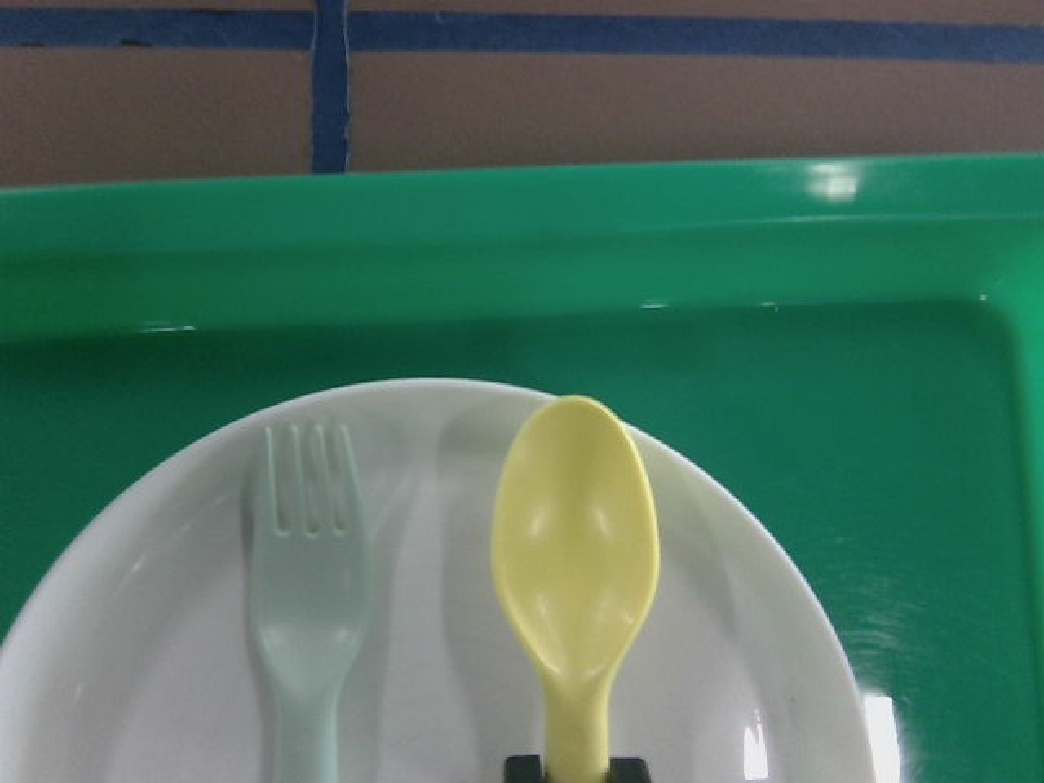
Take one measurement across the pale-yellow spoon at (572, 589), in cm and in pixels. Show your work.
Actual span ~ 3.3 cm
Opposite edges: (496, 589), (656, 589)
Apparent span = 656 - 496 = 160 px
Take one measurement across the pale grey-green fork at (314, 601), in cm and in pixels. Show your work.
Actual span ~ 2.6 cm
Opposite edges: (247, 601), (369, 601)
Apparent span = 369 - 247 = 122 px
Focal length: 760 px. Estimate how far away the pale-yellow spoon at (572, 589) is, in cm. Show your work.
Depth = focal length * actual span / apparent span = 760 * 3.3 / 160 = 15.7 cm
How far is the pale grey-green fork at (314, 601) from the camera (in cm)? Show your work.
Depth = focal length * actual span / apparent span = 760 * 2.6 / 122 = 16.2 cm
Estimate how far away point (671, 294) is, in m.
0.180
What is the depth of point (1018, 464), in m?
0.186
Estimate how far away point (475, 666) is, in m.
0.171
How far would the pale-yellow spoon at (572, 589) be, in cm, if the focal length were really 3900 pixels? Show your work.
Depth = focal length * actual span / apparent span = 3900 * 3.3 / 160 = 80.4 cm
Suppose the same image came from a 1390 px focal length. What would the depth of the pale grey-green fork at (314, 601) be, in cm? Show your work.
Depth = focal length * actual span / apparent span = 1390 * 2.6 / 122 = 29.6 cm
